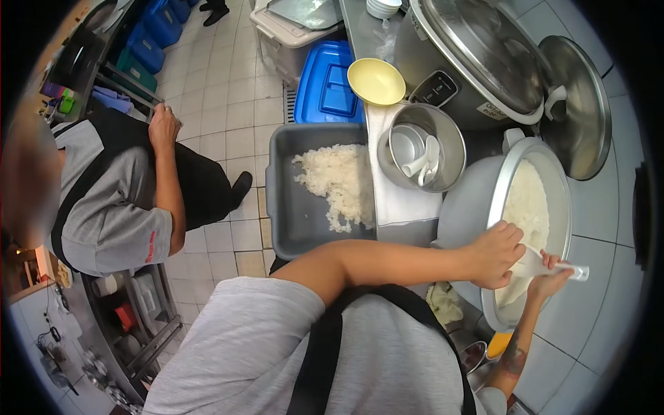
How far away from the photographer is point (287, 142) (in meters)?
0.595

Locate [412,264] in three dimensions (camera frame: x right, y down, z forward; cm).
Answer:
(12.1, 6.6, 26.8)

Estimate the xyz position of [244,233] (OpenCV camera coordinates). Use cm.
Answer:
(-52.6, 11.3, 134.2)

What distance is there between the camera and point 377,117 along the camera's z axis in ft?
1.601

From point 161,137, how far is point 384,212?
0.548 meters

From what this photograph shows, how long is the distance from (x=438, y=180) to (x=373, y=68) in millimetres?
346

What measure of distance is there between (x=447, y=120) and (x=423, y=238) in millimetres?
322

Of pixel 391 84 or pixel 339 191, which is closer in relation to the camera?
pixel 391 84

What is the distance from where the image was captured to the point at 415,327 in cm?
22.0

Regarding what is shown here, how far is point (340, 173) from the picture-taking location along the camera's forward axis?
726mm

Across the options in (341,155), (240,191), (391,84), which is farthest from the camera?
(240,191)

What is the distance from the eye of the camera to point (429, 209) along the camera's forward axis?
0.518 meters

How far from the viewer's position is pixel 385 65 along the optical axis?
0.465 meters

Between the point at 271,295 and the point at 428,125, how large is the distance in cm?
53.5

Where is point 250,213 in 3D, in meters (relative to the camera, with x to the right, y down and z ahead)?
(-0.467, -0.014, 1.309)

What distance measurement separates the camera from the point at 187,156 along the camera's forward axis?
0.620m

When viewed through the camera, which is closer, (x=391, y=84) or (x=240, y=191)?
(x=391, y=84)

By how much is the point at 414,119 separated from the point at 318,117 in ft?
1.414

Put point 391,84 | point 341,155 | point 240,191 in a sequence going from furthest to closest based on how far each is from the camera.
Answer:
point 240,191 > point 341,155 > point 391,84

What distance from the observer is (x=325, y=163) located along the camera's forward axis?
718 mm

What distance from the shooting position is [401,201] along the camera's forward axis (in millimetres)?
514

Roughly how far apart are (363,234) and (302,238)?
22.5cm
